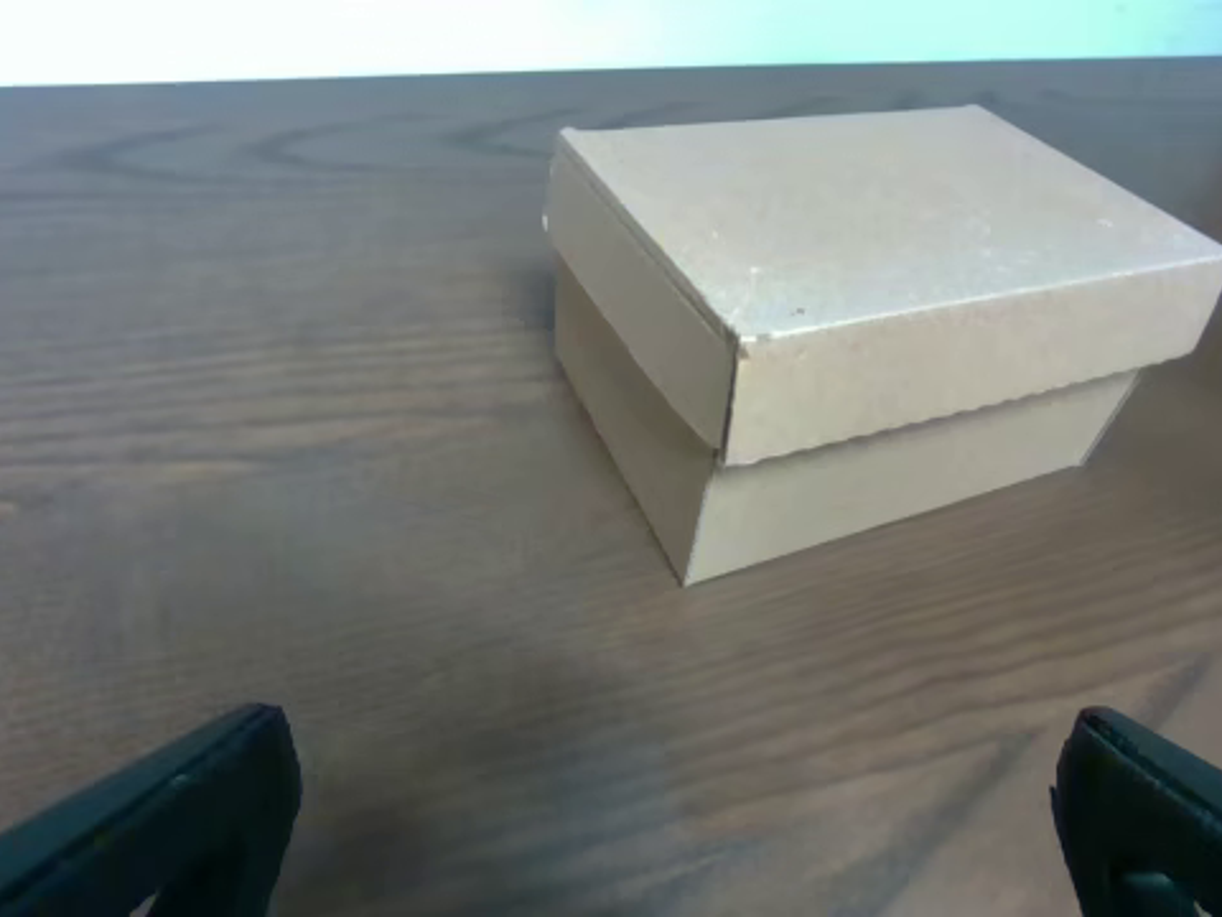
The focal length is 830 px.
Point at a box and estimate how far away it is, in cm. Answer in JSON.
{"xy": [871, 296], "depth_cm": 22.6}
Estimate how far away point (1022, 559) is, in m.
0.31
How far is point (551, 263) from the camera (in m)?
0.41
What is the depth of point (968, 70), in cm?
71.0
